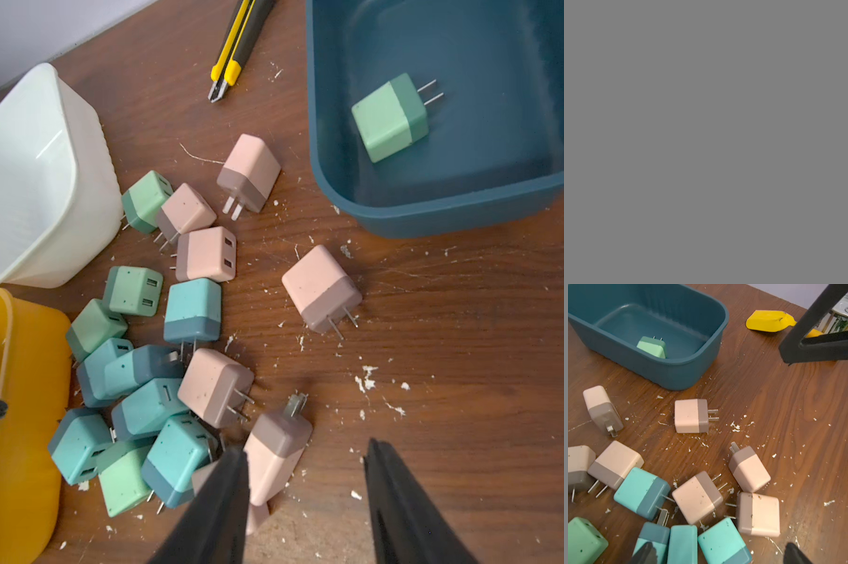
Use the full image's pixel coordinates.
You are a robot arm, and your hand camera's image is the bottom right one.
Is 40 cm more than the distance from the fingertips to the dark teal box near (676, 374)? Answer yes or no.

Yes.

